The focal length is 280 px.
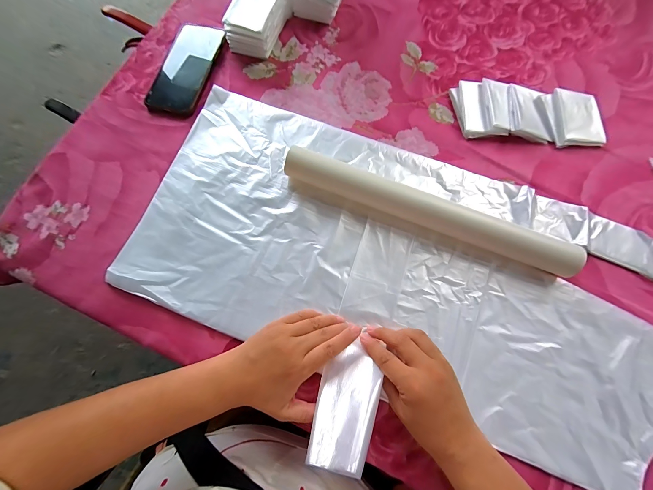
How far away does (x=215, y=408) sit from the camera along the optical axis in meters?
0.270

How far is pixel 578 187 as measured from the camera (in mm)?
368

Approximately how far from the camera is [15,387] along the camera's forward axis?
2.742ft

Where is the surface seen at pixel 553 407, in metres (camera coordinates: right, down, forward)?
(0.245, 0.176, 0.298)

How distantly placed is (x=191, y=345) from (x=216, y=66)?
402mm

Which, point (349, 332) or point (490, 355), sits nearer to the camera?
point (349, 332)

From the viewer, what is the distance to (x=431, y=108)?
1.324 ft

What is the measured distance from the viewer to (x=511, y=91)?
1.297ft

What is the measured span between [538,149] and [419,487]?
446 millimetres

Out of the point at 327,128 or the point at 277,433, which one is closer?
the point at 277,433

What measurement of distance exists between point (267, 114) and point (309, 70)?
103 mm

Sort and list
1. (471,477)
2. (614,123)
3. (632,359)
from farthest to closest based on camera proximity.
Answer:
(614,123) > (632,359) > (471,477)

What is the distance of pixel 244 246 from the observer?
1.146 feet

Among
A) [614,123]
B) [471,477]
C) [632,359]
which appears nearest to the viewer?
[471,477]

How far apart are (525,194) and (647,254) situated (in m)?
0.158

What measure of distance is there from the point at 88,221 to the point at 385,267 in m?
0.394

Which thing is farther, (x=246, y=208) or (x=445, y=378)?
(x=246, y=208)

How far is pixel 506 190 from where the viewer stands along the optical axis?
361 mm

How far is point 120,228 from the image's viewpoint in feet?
1.177

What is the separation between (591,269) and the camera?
339 millimetres

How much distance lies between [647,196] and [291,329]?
1.614 feet

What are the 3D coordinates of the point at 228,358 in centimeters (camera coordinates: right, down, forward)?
(-9.9, 11.5, 27.9)

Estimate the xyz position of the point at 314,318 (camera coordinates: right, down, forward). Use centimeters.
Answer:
(-1.3, 8.0, 30.1)
